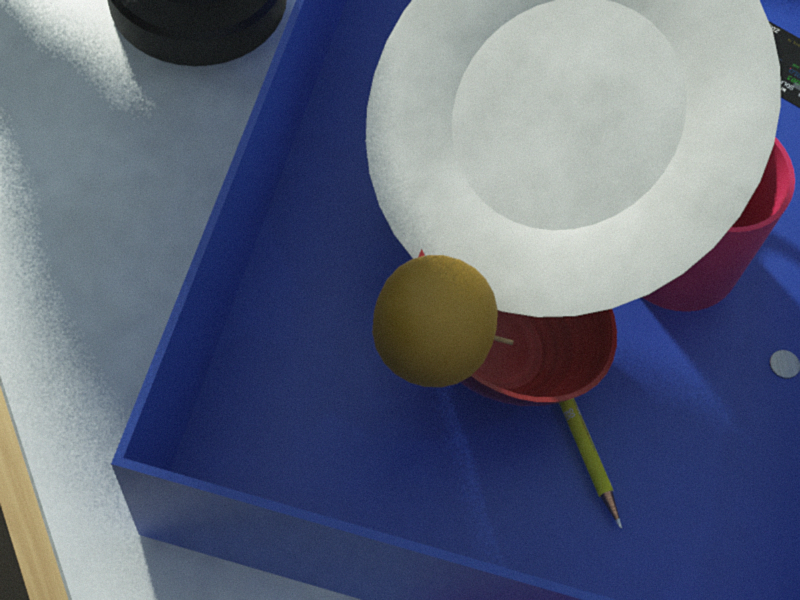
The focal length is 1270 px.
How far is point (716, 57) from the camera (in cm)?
67.9
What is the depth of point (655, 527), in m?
0.732
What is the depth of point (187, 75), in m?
0.853
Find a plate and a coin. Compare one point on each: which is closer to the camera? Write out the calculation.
Plate: pixel (572, 139), depth ≈ 70.9 cm
Coin: pixel (784, 364), depth ≈ 78.3 cm
Depths: 70.9 < 78.3
Answer: plate
